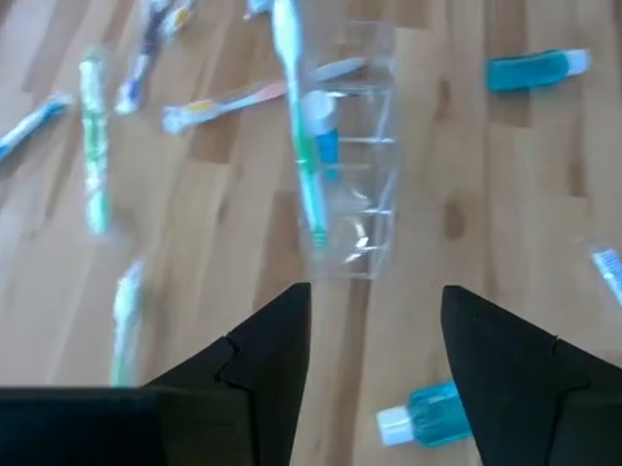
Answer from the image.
**Tell me the distance between the camera and the white cap located at (394, 422). Reply in plain English.**
That's 28.4 cm.

**Before grasping the toothbrush located at (616, 273), should you move the gripper right? Return a boolean.**
True

**If we only count the gripper's forward direction, how far is the toothbrush located at (616, 273) from the fingertips? Reply in plain English.**
19.8 cm more.

**How far is the small blue bottle located at (526, 71) from me, looking through this camera? Reply in plain English.**
That's 38.4 cm.

**Is the white cap located at (394, 422) rightward of where the gripper currently is? Return a boolean.**
True

